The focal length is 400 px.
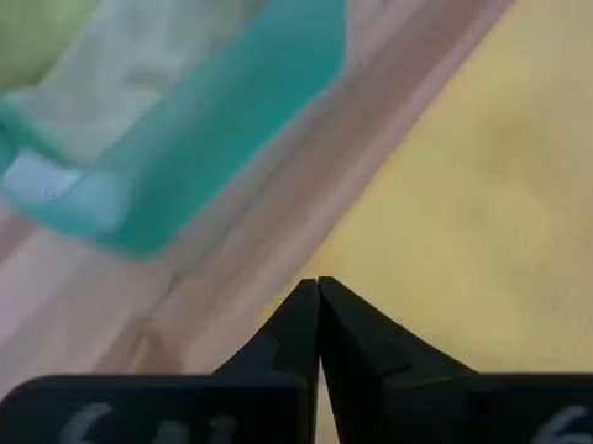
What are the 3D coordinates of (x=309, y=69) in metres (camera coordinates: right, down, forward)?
(0.006, -0.079, 0.210)

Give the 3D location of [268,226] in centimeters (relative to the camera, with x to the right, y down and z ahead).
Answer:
(-1.4, 0.2, 19.4)

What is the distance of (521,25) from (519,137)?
0.073 m

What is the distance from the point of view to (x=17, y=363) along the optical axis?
190mm

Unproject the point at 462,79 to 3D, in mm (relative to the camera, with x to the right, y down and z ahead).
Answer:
(84, -72, 206)

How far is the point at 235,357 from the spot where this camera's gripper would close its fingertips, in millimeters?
48

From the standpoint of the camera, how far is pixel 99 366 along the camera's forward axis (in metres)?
0.179

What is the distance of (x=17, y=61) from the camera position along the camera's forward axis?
0.759ft

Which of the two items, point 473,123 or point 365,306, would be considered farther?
point 473,123

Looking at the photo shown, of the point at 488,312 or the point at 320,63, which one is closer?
the point at 488,312

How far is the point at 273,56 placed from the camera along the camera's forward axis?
7.29 inches

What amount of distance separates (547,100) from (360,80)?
9.0 centimetres

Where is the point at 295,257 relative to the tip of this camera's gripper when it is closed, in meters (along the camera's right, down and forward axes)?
(-0.005, -0.004, 0.073)

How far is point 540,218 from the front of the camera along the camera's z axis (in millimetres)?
166

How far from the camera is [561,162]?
0.573ft

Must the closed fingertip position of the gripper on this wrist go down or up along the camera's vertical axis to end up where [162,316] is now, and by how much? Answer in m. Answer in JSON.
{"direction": "down", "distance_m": 0.024}

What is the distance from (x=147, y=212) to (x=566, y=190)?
180 mm

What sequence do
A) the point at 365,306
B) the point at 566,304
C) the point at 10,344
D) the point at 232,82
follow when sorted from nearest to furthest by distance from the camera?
1. the point at 365,306
2. the point at 566,304
3. the point at 232,82
4. the point at 10,344

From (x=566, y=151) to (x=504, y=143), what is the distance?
24 millimetres

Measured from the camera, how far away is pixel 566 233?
6.35 inches

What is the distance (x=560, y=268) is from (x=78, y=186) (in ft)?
0.606

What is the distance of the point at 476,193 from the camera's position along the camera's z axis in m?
0.177

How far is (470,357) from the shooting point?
0.149m

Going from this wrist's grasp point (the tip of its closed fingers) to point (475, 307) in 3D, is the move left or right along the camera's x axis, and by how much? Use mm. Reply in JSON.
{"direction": "right", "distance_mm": 64}

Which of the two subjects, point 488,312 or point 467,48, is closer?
point 488,312

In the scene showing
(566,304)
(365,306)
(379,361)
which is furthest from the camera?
(566,304)
